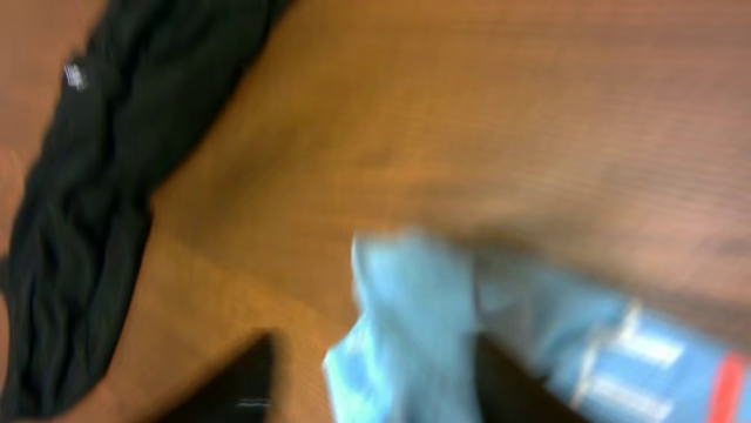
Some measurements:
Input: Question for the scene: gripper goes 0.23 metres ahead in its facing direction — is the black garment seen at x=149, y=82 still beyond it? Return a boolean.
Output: true
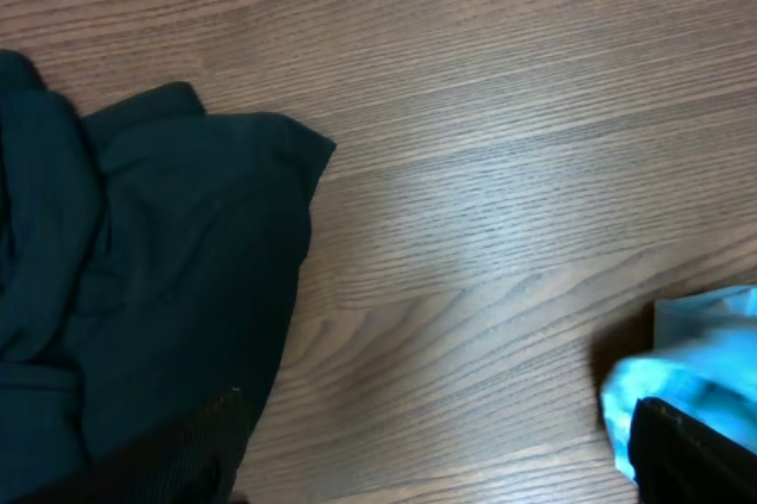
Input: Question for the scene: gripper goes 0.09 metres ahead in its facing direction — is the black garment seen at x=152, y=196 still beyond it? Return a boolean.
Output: true
